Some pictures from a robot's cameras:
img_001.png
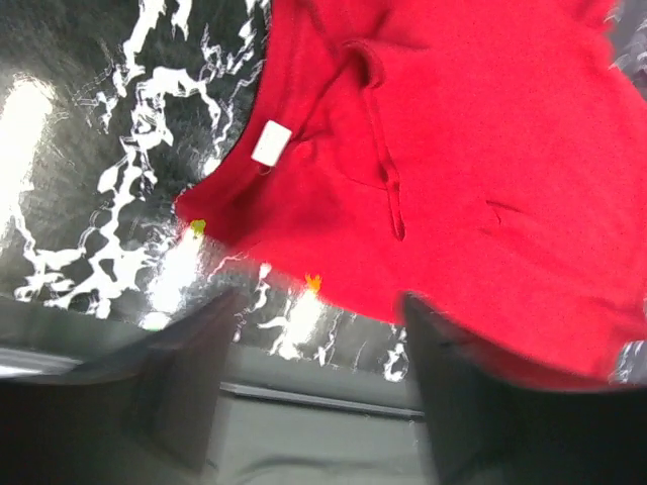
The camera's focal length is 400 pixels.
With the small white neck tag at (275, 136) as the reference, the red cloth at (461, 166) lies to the right in the picture.
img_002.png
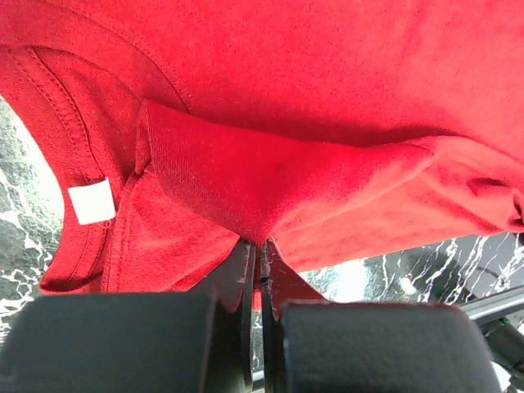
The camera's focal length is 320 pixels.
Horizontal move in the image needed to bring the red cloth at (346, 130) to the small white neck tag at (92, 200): left.
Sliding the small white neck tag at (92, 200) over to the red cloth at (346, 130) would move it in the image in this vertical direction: up.
